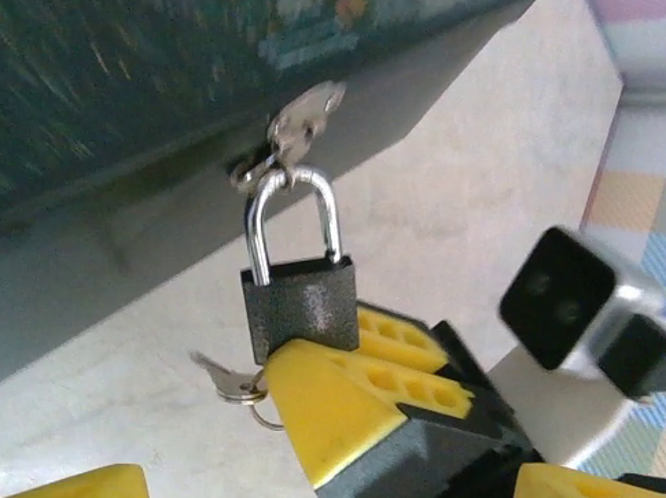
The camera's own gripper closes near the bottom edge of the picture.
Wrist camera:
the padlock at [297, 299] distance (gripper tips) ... 64 mm
